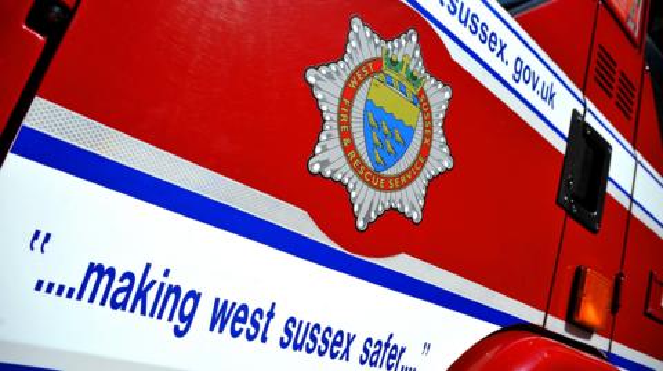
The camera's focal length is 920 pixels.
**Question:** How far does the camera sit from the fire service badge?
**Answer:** 148 centimetres

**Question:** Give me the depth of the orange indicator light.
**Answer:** 196 centimetres

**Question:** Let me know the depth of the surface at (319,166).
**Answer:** 140 centimetres

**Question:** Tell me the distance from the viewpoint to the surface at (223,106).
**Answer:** 129 centimetres

